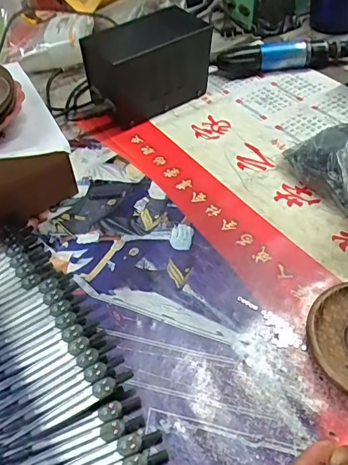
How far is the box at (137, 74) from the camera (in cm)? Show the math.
Opposite edges: (86, 76), (212, 31)
Real span ≈ 18.7 cm
Apparent span = √((212 − 86)² + (76 − 31)²) = 134 px
Focal length ≈ 440 px
Depth = focal length × real span / apparent span = 440 × 18.7 / 134 = 61.4 cm
